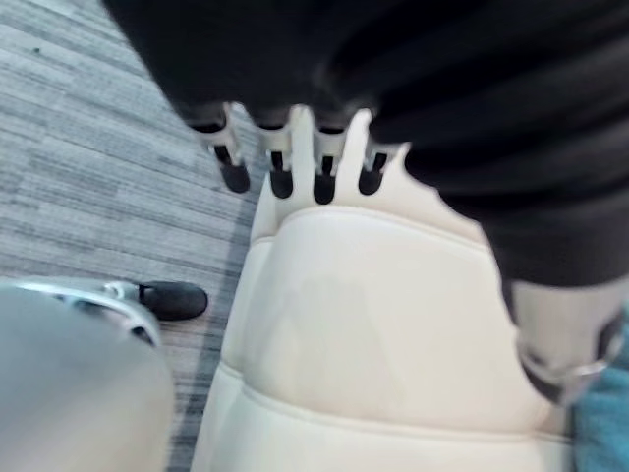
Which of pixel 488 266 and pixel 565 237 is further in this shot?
pixel 488 266

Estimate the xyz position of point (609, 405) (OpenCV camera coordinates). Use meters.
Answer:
(0.292, 0.161, 0.296)

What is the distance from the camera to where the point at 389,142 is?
0.073 m

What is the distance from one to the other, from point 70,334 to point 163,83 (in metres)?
0.179

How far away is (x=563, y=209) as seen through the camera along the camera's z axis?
0.065 metres

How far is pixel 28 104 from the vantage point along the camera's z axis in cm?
48.5

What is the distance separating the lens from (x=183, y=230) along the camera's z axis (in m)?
0.546

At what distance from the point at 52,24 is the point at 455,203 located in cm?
76.8

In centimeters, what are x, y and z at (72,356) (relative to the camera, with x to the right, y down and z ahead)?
(-13.7, 6.1, 16.4)

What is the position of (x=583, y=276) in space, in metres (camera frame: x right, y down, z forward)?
(0.065, 0.008, 0.074)

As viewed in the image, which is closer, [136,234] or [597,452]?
[597,452]

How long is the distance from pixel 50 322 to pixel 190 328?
376 millimetres

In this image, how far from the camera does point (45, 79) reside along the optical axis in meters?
0.499

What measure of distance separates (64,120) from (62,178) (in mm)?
102

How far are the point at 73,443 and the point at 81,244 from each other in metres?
0.455

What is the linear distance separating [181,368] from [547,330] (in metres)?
0.562

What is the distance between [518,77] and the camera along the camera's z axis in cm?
5.3

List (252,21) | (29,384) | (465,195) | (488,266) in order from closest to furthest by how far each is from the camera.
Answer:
(252,21)
(465,195)
(29,384)
(488,266)

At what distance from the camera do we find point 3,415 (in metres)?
0.115

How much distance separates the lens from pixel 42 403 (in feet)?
0.430

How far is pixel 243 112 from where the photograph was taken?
62.3 cm

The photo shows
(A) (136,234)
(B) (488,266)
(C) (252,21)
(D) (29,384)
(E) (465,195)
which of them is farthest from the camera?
(A) (136,234)

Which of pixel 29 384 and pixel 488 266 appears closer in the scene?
pixel 29 384
